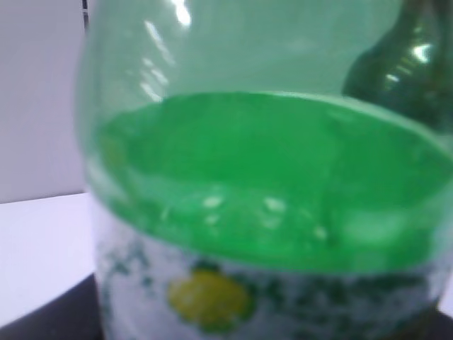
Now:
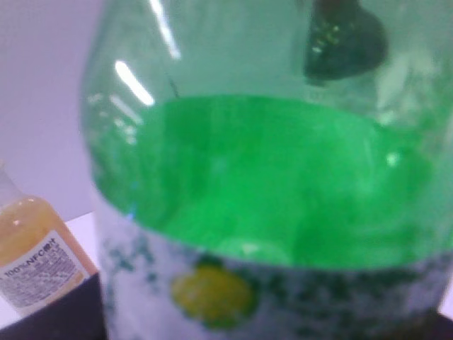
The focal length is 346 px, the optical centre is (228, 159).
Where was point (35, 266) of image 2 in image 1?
out of view
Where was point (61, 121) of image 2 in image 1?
out of view
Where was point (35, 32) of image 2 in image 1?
out of view
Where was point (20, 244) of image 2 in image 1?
out of view
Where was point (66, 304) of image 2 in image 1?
on the gripper
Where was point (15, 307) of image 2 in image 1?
out of view
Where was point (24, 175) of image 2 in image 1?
out of view
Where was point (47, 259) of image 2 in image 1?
out of view
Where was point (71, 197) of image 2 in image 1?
out of view
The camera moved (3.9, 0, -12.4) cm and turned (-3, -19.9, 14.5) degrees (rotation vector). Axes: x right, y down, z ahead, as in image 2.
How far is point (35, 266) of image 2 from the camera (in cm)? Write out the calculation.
Same point in image 1: out of view, so can't triangulate
Depth by eye ~ 21.4 cm
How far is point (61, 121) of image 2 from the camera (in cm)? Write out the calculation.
Same point in image 1: out of view, so can't triangulate
Depth by eye ~ 39.8 cm
